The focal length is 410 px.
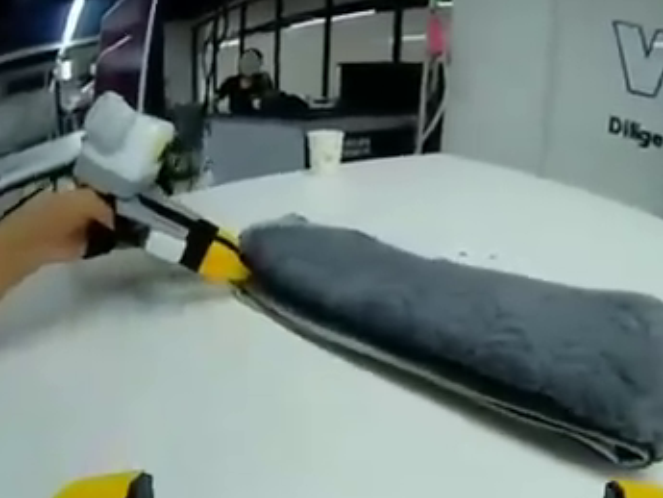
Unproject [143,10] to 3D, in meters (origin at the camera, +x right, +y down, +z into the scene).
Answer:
(-0.277, -0.353, 0.473)

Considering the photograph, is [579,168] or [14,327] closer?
[14,327]

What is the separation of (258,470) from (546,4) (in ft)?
8.97

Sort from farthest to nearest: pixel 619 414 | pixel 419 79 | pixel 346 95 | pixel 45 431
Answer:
pixel 346 95, pixel 419 79, pixel 45 431, pixel 619 414

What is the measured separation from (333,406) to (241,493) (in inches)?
3.16

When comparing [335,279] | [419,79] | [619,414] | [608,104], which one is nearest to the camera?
[619,414]

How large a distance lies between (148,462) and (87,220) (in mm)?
199

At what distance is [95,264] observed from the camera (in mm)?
435

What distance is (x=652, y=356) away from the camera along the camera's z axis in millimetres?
182

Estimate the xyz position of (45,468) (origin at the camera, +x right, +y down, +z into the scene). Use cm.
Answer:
(-17.2, 11.9, 16.8)

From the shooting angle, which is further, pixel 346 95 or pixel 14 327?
pixel 346 95

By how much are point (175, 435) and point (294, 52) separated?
505.8 centimetres

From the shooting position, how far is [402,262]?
12.55 inches

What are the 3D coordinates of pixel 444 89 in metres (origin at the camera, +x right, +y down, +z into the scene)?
(0.731, -1.085, 2.505)

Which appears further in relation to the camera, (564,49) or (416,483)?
(564,49)

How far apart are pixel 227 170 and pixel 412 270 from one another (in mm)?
2736

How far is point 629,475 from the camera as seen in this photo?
0.522ft

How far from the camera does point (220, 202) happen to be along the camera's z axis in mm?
634

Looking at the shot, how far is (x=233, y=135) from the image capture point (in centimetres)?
268.6

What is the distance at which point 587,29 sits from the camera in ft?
6.15

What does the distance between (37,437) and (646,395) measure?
1.217 feet

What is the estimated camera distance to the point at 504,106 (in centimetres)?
232.4

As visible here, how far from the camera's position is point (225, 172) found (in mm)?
2887
